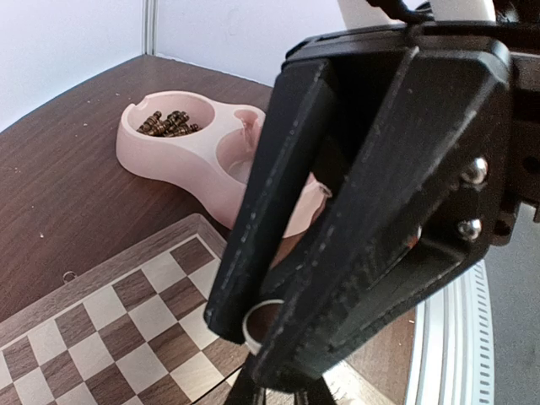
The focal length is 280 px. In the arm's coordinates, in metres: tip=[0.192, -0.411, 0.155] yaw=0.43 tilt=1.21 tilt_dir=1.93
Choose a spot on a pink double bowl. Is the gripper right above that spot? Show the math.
Pink double bowl: at (207, 162)
Going straight down, the gripper lands at: (280, 358)
Gap right in the picture: about -0.064 m
Gap up in the picture: about 0.215 m
Picture right, in the arm's axes = (cos(yaw), sin(yaw)) = (cos(0.43), sin(0.43)) = (0.909, 0.417)
Picture up, in the arm's axes = (-sin(yaw), cos(yaw)) = (-0.417, 0.909)
Move = gap right * picture right + gap up * picture up = -0.064 * (0.909, 0.417) + 0.215 * (-0.417, 0.909) = (-0.148, 0.169) m
Target = tip + move = (0.192, -0.411) + (-0.148, 0.169) = (0.044, -0.242) m
Length of the move = sqrt((-0.148)^2 + 0.169^2) = 0.225 m
Lined up (within 0.02 m)? 0.225 >= 0.02, so no
